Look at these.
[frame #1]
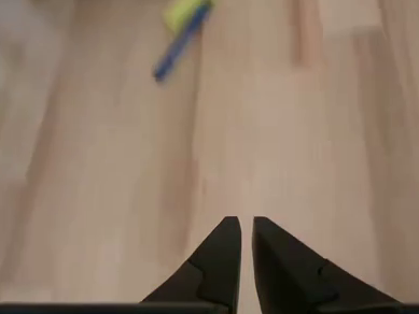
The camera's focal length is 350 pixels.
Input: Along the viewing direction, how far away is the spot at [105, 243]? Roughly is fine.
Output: 24 cm.
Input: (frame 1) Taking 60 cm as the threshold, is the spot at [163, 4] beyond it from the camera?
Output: No.
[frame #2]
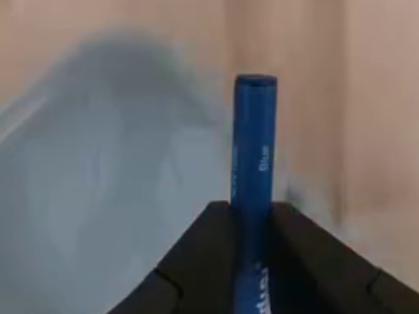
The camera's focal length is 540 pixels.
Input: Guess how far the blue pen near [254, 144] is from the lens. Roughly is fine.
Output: 10 cm.
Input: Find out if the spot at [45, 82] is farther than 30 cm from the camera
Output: No.
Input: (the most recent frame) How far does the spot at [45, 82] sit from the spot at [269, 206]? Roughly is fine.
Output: 16 cm.
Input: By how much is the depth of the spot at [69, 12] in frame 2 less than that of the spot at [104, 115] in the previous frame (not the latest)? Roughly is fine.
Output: 6 cm.
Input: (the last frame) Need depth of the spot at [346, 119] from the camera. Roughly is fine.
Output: 23 cm.
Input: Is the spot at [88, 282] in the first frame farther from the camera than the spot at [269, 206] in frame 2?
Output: Yes.
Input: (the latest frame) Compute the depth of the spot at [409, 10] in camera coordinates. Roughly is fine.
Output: 22 cm.
